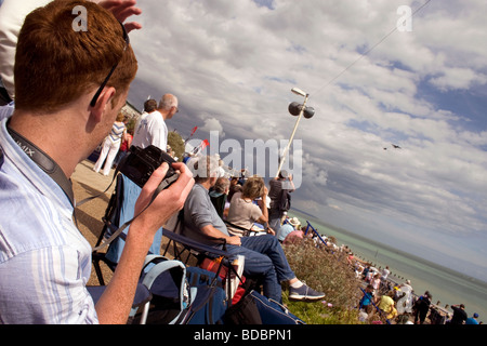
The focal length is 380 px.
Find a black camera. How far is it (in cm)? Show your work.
Location: (147, 165)
Edges: (122, 162), (178, 174)
Size in the image = sqrt((178 - 122)**2 + (174 - 162)**2) = 57 px
Real size ~ 12.2 cm
Depth = focal length * real size / size in the image = 380 * 12.2 / 57 = 81.3 cm
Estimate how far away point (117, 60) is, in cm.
58.8
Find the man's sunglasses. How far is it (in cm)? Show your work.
Location: (113, 69)
Edges: (92, 106), (124, 27)
Size in the image = sqrt((124 - 92)**2 + (106 - 27)**2) = 85 px
Real size ~ 13.3 cm
Depth = focal length * real size / size in the image = 380 * 13.3 / 85 = 59.5 cm
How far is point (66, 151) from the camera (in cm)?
57.4
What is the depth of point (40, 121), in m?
0.549
